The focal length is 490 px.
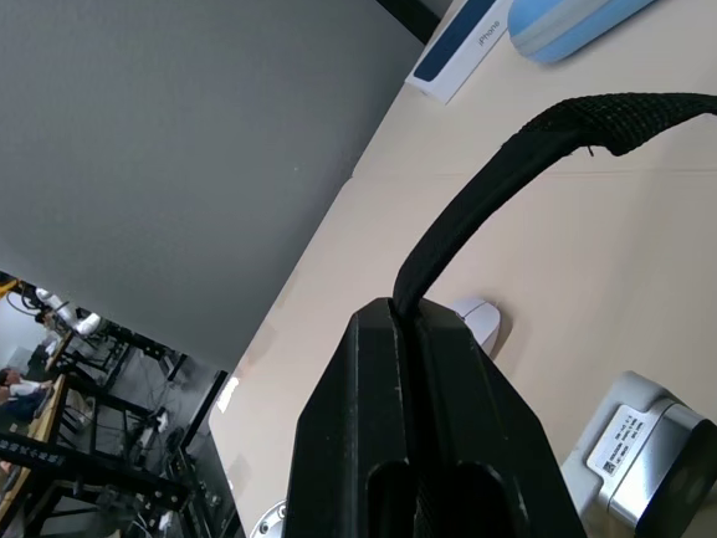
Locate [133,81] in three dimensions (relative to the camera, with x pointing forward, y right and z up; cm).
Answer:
(61.2, -28.8, 24.0)

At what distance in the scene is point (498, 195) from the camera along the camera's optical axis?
0.073 metres

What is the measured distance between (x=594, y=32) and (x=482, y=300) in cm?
23.5

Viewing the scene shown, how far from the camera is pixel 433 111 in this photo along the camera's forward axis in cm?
58.0

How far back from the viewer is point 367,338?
74 mm

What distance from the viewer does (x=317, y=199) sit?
729mm

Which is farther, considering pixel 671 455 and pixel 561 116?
pixel 671 455

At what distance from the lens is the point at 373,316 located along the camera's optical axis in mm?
82

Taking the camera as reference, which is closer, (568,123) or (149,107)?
(568,123)

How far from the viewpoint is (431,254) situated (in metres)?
0.080

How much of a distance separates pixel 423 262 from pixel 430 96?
55.1cm

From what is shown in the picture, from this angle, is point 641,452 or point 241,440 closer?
point 641,452

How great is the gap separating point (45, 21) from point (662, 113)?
689mm

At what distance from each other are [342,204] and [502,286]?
1.219 feet

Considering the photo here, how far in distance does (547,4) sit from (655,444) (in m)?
0.354

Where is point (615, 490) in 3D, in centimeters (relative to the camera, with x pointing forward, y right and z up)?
(14.5, 7.7, -6.6)

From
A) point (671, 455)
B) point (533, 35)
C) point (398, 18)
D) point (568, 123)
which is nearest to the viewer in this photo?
point (568, 123)

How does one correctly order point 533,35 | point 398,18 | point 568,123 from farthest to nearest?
point 398,18 → point 533,35 → point 568,123

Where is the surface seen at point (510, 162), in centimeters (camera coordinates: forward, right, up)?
(7.4, 2.3, 1.6)

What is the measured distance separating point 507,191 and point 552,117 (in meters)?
0.014

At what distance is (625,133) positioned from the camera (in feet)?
0.233

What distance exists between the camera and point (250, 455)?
489mm

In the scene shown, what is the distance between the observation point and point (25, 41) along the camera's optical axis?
1.815 ft
